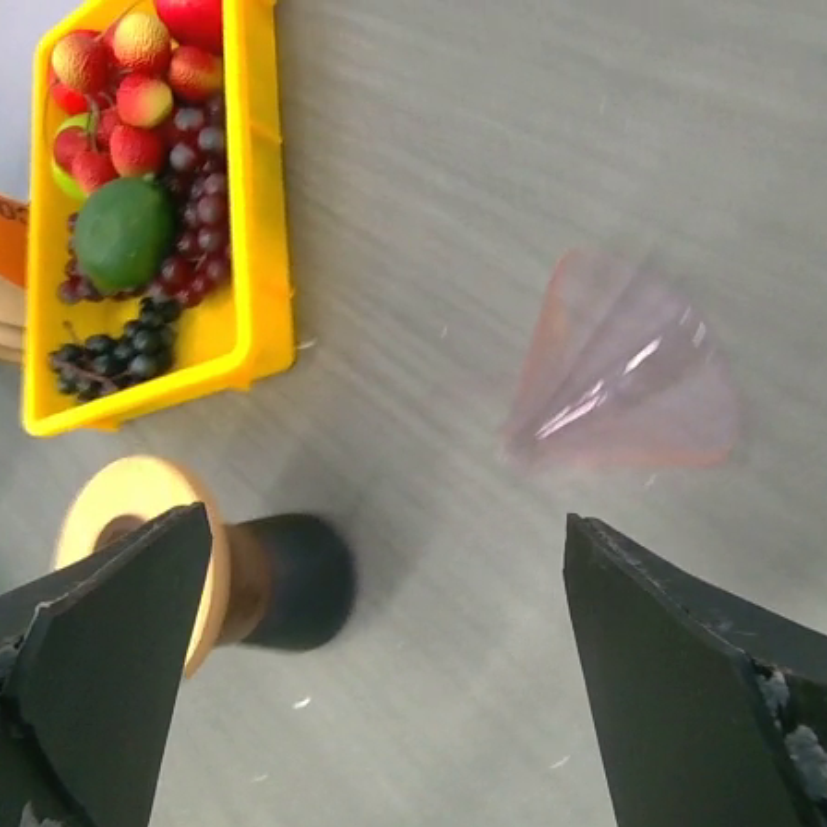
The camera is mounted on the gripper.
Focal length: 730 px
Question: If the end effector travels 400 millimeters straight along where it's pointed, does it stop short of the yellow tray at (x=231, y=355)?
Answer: no

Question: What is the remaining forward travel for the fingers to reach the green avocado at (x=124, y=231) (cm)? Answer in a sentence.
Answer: The gripper's remaining advance to be level with the green avocado at (x=124, y=231) is 34.9 centimeters.

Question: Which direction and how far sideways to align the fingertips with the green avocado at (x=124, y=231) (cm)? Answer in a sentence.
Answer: The sideways correction needed to align the end effector with the green avocado at (x=124, y=231) is 18.7 centimeters to the left.

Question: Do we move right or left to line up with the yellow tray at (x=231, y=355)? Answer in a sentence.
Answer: The side of the gripper that the yellow tray at (x=231, y=355) is on is the left.

